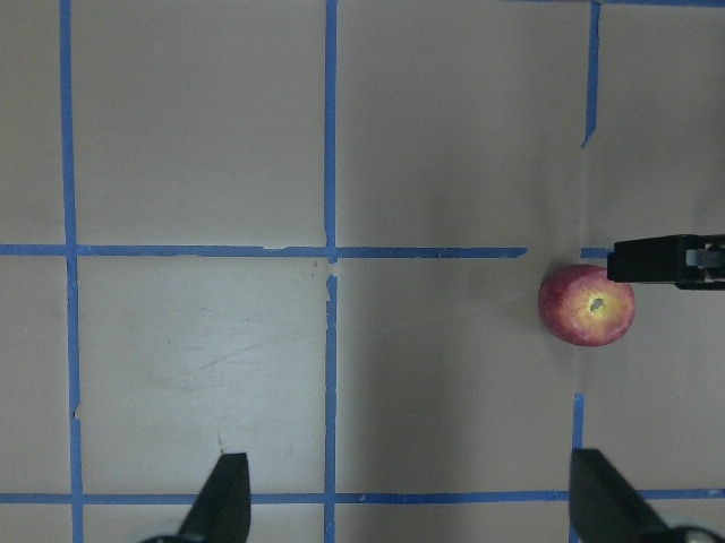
**From where this photo was taken, how far away is point (121, 87)? Roughly is fine. Tell me briefly.**
The distance between the lens and point (121, 87) is 47cm.

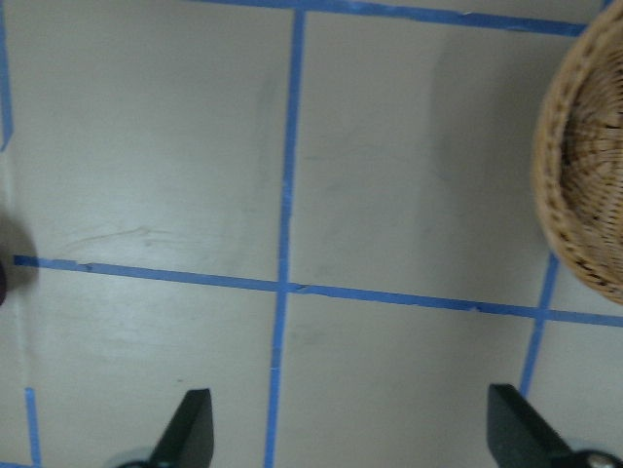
**From where this photo was taken, how far away is point (289, 242)? Roughly is fine. Tell me briefly.**
The distance between the lens and point (289, 242) is 40cm.

